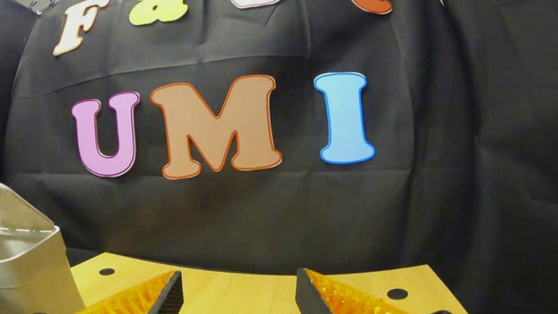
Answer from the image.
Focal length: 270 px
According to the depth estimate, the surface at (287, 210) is 74 cm from the camera.
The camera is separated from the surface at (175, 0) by 77 cm.
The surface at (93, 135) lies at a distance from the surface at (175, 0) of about 64 cm.
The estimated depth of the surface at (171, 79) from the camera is 76 cm.
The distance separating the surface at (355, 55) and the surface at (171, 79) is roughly 57 cm.
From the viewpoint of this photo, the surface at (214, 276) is 66 cm away.
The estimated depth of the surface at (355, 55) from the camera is 73 cm.
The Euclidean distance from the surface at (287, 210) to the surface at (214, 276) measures 30 cm.
